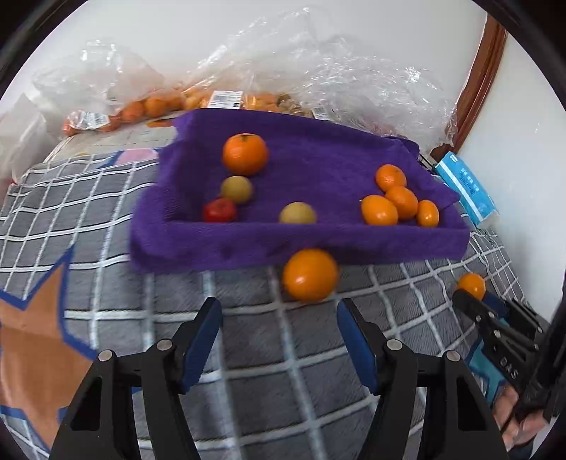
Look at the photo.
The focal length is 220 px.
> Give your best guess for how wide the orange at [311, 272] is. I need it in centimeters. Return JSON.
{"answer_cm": 3.5}
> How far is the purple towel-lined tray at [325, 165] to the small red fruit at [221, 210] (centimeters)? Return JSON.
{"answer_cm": 15.6}
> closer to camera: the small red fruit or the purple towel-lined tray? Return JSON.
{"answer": "small red fruit"}
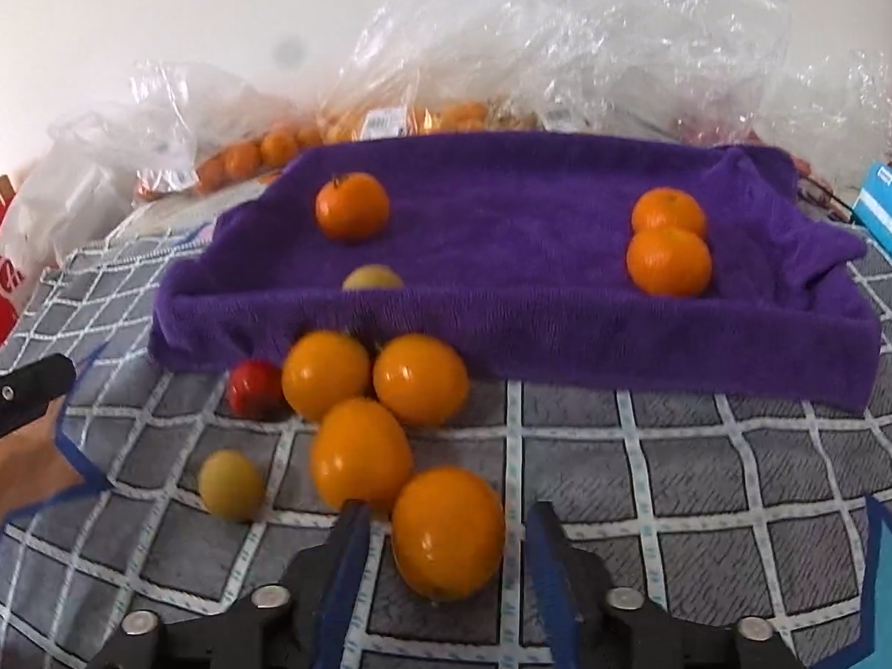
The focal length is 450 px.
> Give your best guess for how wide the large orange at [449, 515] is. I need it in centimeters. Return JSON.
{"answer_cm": 2.9}
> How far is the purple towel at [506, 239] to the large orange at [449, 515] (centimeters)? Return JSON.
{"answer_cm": 17.0}
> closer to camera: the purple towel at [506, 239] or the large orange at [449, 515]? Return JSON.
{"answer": "large orange"}
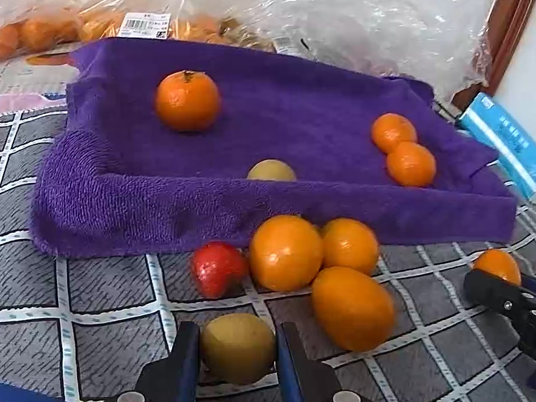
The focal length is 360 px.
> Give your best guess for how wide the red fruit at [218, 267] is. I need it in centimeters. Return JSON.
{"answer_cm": 2.2}
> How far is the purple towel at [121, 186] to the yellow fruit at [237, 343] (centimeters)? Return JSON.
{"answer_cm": 7.2}
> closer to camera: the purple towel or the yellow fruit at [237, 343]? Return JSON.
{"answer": "yellow fruit"}
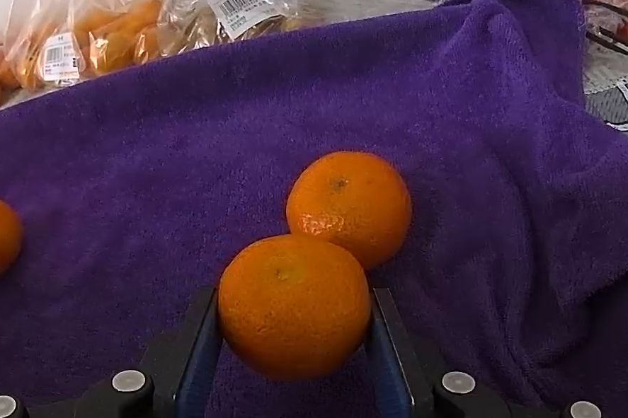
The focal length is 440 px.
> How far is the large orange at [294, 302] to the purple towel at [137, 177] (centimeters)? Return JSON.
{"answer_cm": 13.7}
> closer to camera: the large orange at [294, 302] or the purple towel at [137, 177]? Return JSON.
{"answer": "large orange"}
